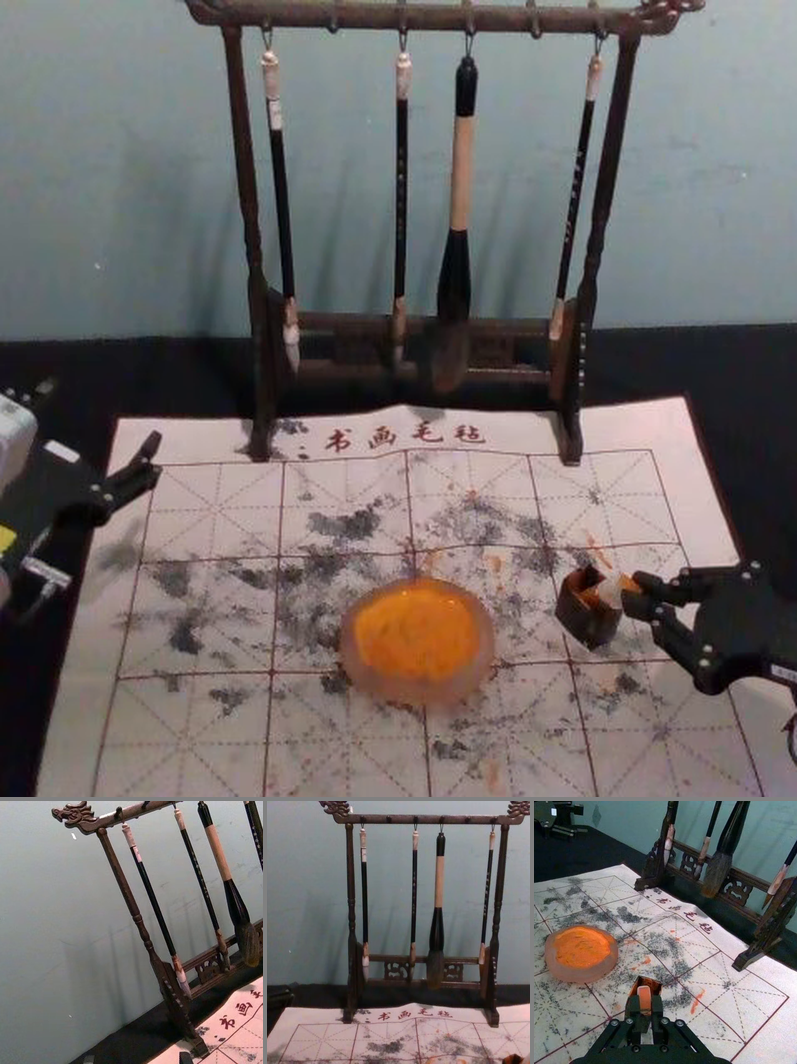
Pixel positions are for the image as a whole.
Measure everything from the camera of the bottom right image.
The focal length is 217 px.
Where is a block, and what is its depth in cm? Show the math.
Position in the image: (644, 999)
Edge pixels: (643, 985), (643, 1014)
Apparent size = 1014 - 985 = 29 px
Actual size ≈ 2.0 cm
Depth = focal length * actual size / apparent size = 217 * 2.0 / 29 = 15.0 cm
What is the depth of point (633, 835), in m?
0.650
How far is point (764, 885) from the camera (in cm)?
27.9
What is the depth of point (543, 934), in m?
0.320
